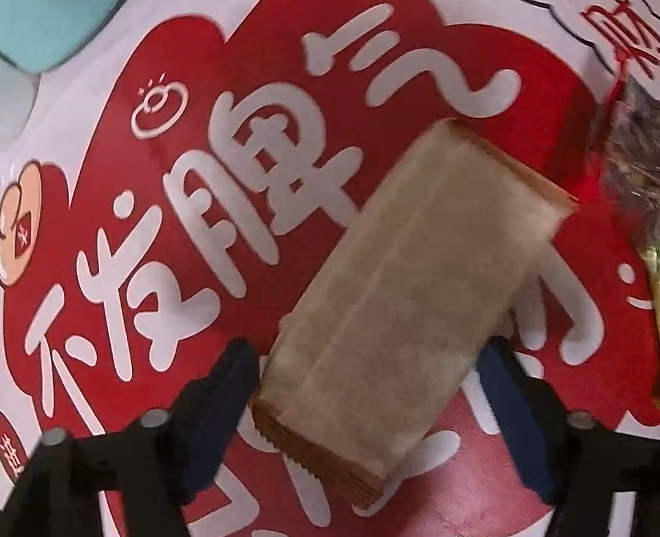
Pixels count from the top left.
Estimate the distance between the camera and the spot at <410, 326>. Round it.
0.11 m

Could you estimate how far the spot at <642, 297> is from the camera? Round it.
0.11 m

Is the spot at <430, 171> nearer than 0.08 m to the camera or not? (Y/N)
N

